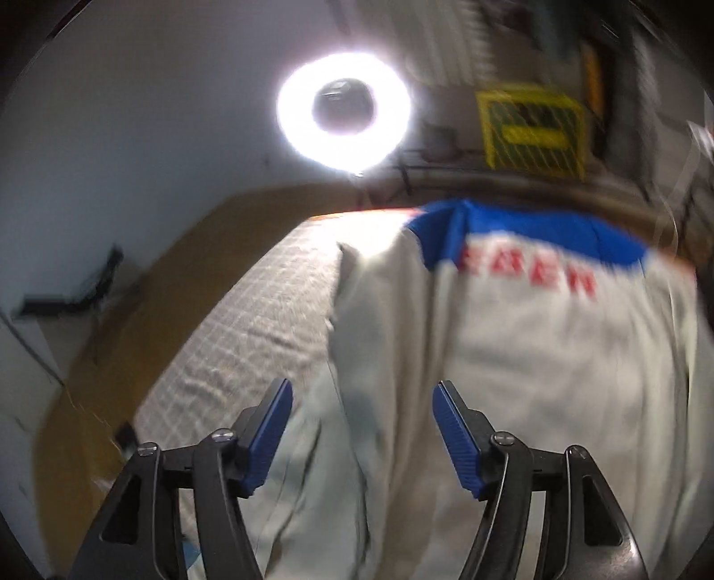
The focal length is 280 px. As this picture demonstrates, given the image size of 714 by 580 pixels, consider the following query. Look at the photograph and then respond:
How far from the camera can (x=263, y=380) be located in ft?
1.06

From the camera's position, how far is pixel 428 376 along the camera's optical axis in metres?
0.24

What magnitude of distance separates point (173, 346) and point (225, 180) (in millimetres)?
1943

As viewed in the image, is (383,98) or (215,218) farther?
(215,218)

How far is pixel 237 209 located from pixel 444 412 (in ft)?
7.60

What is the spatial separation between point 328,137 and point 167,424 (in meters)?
0.65

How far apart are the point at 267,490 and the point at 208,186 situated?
8.909 feet

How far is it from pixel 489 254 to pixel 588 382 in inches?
8.17

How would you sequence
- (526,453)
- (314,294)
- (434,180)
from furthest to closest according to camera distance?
(434,180), (314,294), (526,453)

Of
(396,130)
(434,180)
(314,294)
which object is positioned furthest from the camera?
(434,180)

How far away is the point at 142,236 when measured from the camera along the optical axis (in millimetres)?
1756

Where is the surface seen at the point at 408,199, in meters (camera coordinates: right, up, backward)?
(0.227, 0.508, -1.174)

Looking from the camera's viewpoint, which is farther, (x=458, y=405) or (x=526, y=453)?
(x=458, y=405)

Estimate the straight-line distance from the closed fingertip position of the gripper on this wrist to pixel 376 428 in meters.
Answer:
0.06

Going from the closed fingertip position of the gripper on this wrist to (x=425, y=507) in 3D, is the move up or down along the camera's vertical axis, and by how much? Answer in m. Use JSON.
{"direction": "down", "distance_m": 0.113}

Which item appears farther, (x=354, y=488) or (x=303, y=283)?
(x=303, y=283)

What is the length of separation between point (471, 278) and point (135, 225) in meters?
2.55

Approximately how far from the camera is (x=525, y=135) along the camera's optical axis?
0.59 meters

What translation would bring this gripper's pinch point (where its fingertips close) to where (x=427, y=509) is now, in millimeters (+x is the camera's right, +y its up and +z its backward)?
(50, -115, -33)

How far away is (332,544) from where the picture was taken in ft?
0.51

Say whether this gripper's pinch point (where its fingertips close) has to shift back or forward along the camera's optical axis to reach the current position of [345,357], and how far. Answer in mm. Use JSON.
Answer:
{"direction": "forward", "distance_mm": 65}

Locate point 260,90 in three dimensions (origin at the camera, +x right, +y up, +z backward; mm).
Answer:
(-698, 1552, -1376)

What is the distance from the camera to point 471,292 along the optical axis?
300 mm

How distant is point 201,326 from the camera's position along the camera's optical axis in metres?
0.49

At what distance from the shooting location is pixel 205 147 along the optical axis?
191.7 centimetres

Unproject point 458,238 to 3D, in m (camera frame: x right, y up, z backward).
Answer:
(0.143, 0.104, -0.369)

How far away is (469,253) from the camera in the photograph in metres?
0.34
